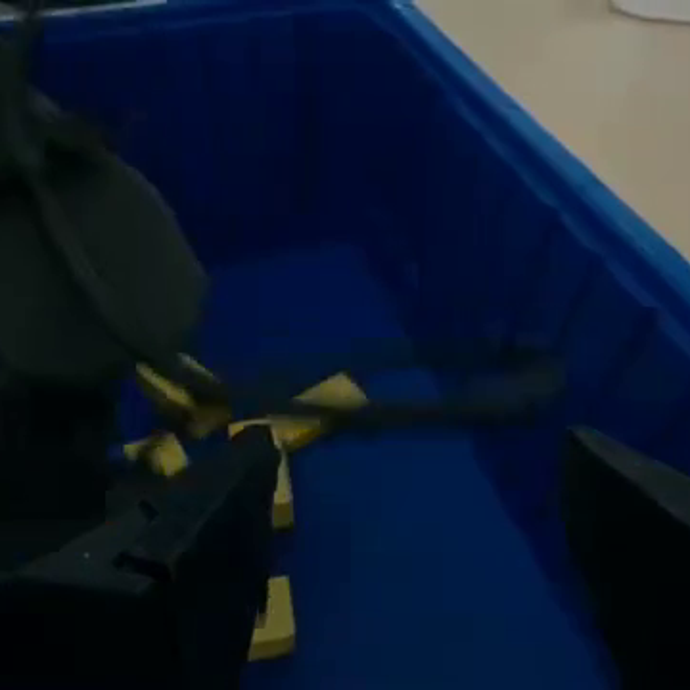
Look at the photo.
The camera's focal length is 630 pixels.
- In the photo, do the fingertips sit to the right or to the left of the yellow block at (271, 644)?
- right
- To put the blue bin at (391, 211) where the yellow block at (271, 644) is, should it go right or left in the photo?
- left
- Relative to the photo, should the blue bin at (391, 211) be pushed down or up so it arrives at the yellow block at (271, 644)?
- down
